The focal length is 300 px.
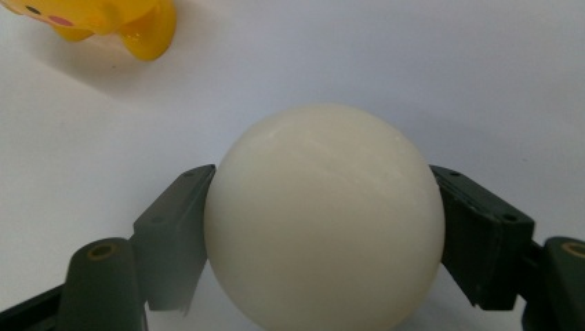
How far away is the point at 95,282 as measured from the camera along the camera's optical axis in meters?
0.06

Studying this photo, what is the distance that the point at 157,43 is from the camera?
0.590 ft

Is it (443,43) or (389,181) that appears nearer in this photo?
(389,181)

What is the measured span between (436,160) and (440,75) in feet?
0.15

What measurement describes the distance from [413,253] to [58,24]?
0.20 meters

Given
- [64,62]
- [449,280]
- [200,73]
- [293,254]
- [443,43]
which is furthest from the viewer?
[64,62]

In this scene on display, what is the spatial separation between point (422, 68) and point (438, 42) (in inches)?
0.69

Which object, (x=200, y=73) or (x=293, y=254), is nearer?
(x=293, y=254)

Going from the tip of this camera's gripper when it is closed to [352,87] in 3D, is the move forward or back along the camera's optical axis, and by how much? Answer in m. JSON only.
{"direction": "forward", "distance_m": 0.044}

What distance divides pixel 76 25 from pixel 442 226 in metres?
0.19

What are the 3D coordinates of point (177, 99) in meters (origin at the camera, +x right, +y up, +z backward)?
(-0.067, 0.038, -0.174)

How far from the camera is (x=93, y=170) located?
170mm

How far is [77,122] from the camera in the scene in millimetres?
182

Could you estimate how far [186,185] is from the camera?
8.4 centimetres

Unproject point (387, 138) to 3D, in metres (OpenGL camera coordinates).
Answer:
(0.025, 0.007, -0.079)

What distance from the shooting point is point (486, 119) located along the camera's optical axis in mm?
141

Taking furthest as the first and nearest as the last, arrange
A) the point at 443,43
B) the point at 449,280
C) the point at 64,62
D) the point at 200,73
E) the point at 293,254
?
the point at 64,62, the point at 200,73, the point at 443,43, the point at 449,280, the point at 293,254

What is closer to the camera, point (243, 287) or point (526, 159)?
point (243, 287)

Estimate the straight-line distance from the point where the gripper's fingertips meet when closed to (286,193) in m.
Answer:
0.04

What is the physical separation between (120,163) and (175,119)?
40 millimetres

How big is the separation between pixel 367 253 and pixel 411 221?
14 mm

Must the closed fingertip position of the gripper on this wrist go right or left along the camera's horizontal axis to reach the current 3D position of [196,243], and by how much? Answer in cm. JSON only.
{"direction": "left", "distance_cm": 3.4}

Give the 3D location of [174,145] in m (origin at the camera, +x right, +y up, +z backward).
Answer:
(-0.065, 0.011, -0.166)

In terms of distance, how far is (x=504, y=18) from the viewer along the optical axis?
0.501 ft

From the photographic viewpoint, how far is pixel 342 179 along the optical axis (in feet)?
0.24

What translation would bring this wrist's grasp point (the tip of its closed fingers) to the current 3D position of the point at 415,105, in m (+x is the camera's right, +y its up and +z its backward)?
(0.053, 0.036, -0.036)

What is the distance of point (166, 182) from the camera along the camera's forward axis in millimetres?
160
